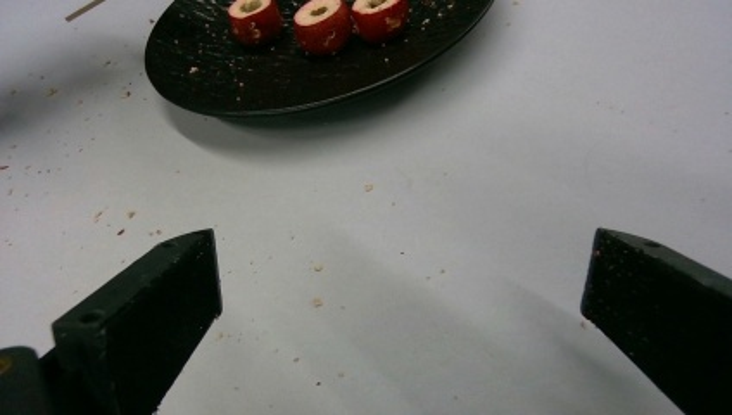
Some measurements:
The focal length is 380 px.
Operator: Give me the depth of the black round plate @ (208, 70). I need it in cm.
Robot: 20.6cm
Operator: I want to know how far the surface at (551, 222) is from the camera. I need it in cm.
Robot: 13.1cm
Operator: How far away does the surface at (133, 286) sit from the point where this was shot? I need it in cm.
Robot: 6.5cm
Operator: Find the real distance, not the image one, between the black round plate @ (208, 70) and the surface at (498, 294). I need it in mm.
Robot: 187mm
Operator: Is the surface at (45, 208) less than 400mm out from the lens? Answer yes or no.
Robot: Yes
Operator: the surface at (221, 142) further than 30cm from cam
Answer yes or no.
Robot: No
